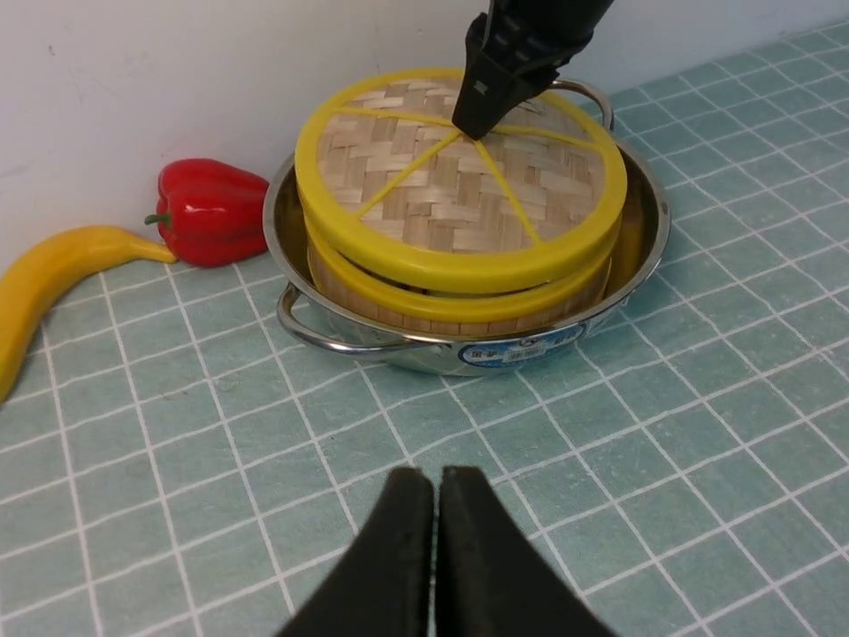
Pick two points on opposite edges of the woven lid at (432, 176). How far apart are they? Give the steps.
Real span ≈ 21.1 cm
Edge pixels: (297, 143), (616, 222)
Span in pixels = √((616 − 297)² + (222 − 143)²) = 329 px
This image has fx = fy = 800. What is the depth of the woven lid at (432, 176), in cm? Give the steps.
Distance from the camera = focal length × real span ÷ span in pixels = 800 × 21.1 ÷ 329 = 51.3 cm
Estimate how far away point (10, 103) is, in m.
0.517
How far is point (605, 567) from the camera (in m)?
0.436
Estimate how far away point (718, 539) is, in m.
0.448
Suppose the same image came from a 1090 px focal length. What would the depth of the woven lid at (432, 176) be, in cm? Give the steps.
Distance from the camera = focal length × real span ÷ span in pixels = 1090 × 21.1 ÷ 329 = 69.9 cm
